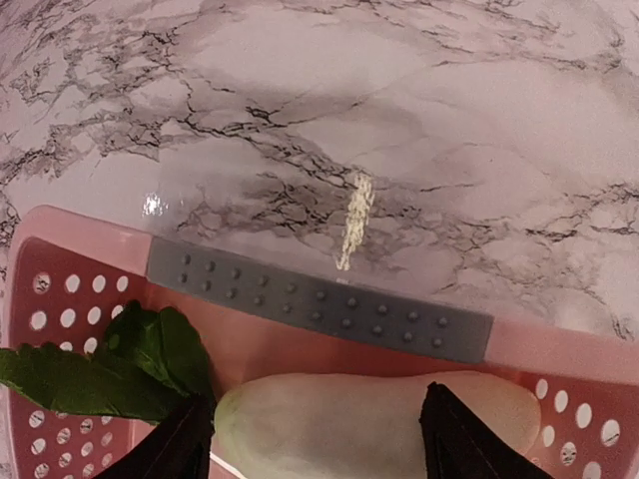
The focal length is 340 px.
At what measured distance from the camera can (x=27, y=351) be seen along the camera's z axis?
0.09 meters

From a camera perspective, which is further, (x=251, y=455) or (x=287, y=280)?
(x=251, y=455)

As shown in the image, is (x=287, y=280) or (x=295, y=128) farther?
(x=295, y=128)

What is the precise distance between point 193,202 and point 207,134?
0.04m

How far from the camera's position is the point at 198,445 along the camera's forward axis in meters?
0.08

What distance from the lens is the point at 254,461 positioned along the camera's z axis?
0.333 feet

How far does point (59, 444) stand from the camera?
0.350ft

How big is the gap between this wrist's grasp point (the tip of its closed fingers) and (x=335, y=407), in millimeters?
16

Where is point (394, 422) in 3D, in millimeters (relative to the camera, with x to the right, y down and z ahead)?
(27, 60, 99)

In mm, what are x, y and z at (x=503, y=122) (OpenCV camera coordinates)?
(95, -56, 145)

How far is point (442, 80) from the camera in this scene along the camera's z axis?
0.15 metres

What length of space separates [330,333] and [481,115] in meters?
0.14

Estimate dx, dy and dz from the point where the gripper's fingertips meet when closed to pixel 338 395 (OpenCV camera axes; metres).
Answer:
(0.009, 0.003, 0.017)

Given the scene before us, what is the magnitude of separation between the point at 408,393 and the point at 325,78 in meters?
0.15

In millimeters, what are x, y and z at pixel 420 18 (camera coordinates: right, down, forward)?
(60, -120, 156)

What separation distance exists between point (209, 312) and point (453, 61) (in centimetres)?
17.4

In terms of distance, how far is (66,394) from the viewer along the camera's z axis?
0.291ft

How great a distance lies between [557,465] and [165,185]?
21.6 centimetres

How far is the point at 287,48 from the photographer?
6.56 inches

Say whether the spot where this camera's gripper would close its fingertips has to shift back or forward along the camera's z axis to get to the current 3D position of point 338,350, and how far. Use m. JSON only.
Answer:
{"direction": "forward", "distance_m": 0.049}

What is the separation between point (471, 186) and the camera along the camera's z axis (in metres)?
0.14

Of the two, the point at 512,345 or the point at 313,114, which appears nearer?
the point at 512,345

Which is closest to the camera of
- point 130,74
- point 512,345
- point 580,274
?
point 512,345

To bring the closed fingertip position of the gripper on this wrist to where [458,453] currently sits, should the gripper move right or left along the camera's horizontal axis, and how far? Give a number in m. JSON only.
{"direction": "right", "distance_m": 0.034}

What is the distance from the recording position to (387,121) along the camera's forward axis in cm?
15.4

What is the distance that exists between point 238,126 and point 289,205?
0.164 feet

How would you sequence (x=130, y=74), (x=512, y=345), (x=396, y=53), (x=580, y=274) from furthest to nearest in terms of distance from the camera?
1. (x=130, y=74)
2. (x=396, y=53)
3. (x=580, y=274)
4. (x=512, y=345)
